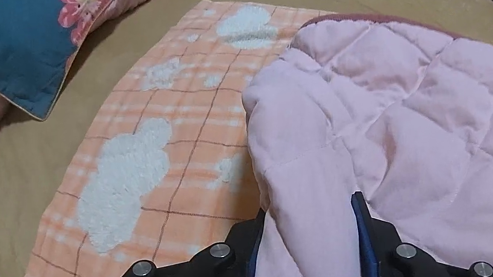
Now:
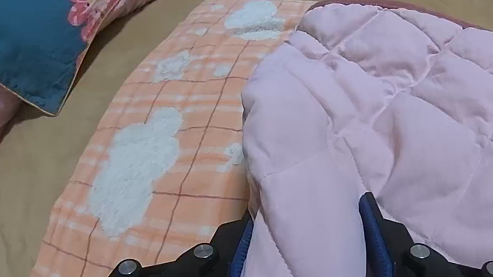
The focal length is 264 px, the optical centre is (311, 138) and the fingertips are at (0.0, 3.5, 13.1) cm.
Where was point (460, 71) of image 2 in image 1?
[450, 82]
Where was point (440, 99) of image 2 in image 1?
[431, 109]
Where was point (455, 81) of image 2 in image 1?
[445, 92]
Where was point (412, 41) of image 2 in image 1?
[403, 54]
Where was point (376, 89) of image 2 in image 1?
[369, 102]
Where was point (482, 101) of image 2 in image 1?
[472, 110]
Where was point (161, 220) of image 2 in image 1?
[150, 238]
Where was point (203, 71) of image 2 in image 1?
[194, 81]
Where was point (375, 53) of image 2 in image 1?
[367, 68]
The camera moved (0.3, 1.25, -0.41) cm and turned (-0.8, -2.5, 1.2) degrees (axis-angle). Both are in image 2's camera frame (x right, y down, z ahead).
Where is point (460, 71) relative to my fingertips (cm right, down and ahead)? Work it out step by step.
Same point in image 1: (450, 82)
Lens distortion: too large to triangulate
Estimated depth ≈ 16.4 cm
Right of the camera ≈ 10.8 cm
Down from the camera ≈ -4.9 cm
Offset = (right, down, depth) - fingertips = (10.8, -4.9, 16.4) - (0.0, 3.5, 13.1) = (10.8, -8.4, 3.3) cm
Between the fingers? no
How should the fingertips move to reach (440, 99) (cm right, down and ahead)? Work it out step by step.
Same point in image 1: (431, 109)
Lens distortion: too large to triangulate
Estimated depth ≈ 15.3 cm
Right of the camera ≈ 8.3 cm
Down from the camera ≈ -2.5 cm
Offset = (right, down, depth) - fingertips = (8.3, -2.5, 15.3) - (0.0, 3.5, 13.1) = (8.3, -6.0, 2.2) cm
Between the fingers? no
